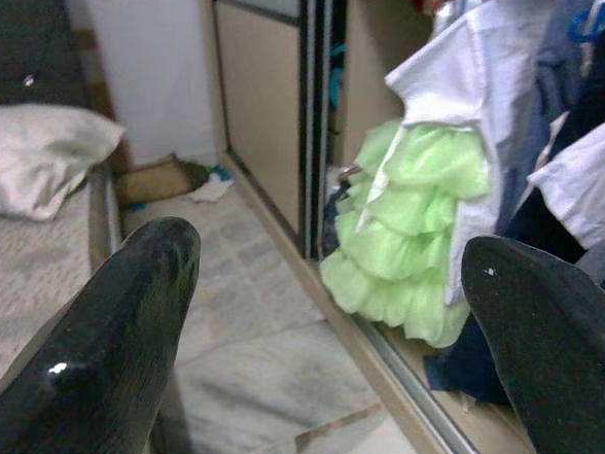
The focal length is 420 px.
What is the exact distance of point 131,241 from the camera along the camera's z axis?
8.3cm

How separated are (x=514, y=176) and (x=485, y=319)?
1.961 feet

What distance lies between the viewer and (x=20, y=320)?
22.61 inches

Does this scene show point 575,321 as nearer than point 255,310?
Yes

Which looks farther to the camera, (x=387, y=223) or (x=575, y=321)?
(x=387, y=223)

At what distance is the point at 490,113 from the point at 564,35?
13.5cm

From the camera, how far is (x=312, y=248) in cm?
114.5

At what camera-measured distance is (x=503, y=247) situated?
0.09 meters

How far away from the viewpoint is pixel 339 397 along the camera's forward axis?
901mm

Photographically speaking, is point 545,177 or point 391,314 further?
point 391,314

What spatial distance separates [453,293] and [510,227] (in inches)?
5.89

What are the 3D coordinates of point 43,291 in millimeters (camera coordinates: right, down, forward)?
(-383, 96, 622)

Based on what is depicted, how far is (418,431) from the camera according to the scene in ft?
2.66

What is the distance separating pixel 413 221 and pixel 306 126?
1.294 feet

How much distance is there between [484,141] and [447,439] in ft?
1.76

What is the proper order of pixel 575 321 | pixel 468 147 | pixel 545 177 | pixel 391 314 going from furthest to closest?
pixel 391 314 → pixel 468 147 → pixel 545 177 → pixel 575 321

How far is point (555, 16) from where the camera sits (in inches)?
20.46

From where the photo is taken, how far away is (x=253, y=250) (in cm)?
129.6

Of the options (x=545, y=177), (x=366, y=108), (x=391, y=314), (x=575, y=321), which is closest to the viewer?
(x=575, y=321)

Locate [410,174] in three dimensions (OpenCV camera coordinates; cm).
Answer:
(17.6, -8.6, 68.3)

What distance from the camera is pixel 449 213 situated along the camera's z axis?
0.67 meters

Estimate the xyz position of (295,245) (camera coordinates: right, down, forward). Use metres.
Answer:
(-0.019, 0.054, 1.222)
